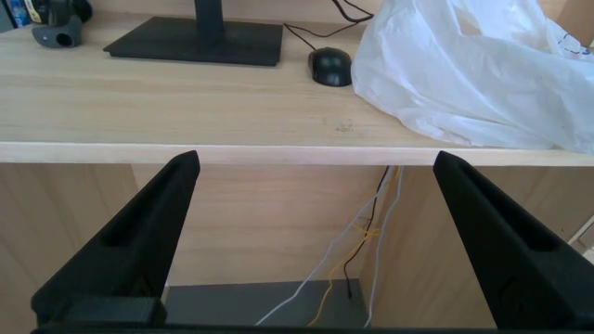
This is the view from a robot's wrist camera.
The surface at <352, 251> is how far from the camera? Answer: 105.8 centimeters
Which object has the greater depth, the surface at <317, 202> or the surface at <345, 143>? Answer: the surface at <317, 202>
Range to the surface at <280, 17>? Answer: 60.1 centimeters
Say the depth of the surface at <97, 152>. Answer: 24.4 centimeters
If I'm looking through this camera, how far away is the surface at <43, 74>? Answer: 34.5 centimeters
